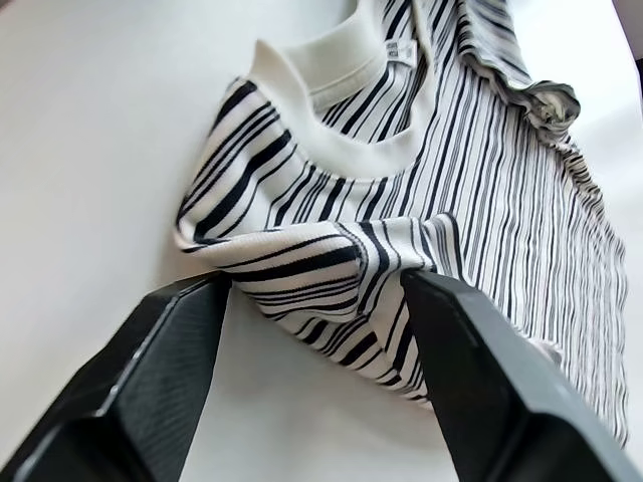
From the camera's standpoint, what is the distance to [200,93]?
0.112 metres

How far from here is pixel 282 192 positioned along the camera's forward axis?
0.113 metres

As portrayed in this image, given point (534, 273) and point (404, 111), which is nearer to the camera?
point (404, 111)

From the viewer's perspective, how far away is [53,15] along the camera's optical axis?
0.093 meters

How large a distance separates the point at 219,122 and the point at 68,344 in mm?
82

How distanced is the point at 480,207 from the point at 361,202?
0.102m

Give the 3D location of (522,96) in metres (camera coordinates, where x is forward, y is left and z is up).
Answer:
(0.226, -0.150, 0.120)

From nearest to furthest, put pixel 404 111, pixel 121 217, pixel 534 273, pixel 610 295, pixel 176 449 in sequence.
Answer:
1. pixel 176 449
2. pixel 121 217
3. pixel 404 111
4. pixel 534 273
5. pixel 610 295

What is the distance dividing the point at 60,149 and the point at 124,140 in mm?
17

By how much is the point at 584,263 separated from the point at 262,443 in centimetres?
33.2

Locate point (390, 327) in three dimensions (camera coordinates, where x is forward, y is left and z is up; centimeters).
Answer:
(11.6, -2.7, -2.6)

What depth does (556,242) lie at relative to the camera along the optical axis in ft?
0.827

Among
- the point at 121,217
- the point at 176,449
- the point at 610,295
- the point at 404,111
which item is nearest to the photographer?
the point at 176,449

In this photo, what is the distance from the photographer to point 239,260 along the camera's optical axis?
89 mm

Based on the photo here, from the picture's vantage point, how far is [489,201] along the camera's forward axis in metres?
0.197

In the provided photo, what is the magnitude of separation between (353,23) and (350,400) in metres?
0.164

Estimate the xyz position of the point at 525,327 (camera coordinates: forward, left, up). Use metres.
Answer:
(0.202, -0.136, -0.046)

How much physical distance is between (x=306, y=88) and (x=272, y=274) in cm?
8.0

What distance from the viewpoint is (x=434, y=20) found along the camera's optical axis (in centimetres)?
18.8

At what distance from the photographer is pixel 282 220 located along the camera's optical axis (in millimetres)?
111

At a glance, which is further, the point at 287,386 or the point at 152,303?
the point at 287,386

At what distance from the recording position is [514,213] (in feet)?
0.704
